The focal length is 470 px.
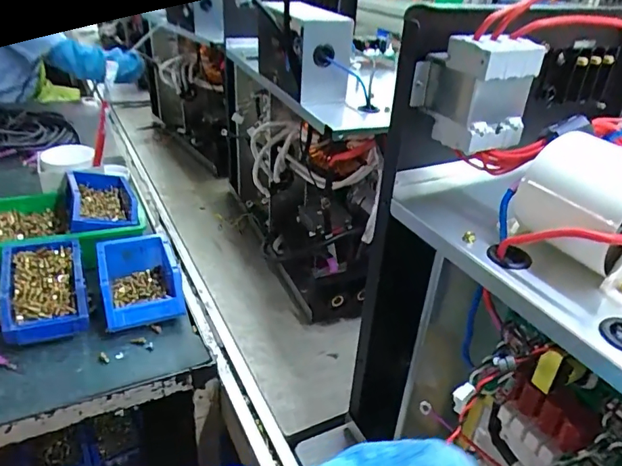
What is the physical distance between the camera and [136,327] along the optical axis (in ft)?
2.228

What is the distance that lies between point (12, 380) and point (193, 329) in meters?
0.231

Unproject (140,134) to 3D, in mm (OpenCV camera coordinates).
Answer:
(-528, -308, 1465)

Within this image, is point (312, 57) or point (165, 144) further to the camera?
point (165, 144)

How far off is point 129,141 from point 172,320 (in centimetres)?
79.7

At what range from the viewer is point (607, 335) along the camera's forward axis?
0.902 ft

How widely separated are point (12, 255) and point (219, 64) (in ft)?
2.350

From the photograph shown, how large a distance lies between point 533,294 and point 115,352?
536 millimetres

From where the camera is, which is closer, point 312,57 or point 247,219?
point 312,57

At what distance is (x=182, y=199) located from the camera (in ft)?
3.667

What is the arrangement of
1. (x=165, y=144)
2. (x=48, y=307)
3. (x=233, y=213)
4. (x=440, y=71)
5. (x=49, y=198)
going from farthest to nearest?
(x=165, y=144) > (x=233, y=213) > (x=49, y=198) > (x=48, y=307) > (x=440, y=71)

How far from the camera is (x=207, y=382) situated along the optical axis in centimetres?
64.5

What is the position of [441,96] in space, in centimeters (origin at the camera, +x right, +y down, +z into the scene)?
(10.9, -11.5, 39.7)

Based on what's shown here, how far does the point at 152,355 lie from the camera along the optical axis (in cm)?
65.5

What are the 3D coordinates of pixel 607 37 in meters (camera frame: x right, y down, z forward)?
(0.280, -0.185, 0.445)

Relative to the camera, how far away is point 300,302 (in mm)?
754

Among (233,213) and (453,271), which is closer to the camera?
(453,271)

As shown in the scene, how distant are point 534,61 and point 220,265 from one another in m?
0.672

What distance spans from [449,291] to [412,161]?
122mm

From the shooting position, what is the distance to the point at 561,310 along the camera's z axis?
31.6cm

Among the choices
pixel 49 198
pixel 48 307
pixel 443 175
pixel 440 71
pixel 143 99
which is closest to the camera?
pixel 440 71

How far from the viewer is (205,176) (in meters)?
1.254

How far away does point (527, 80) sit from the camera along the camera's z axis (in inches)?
13.93
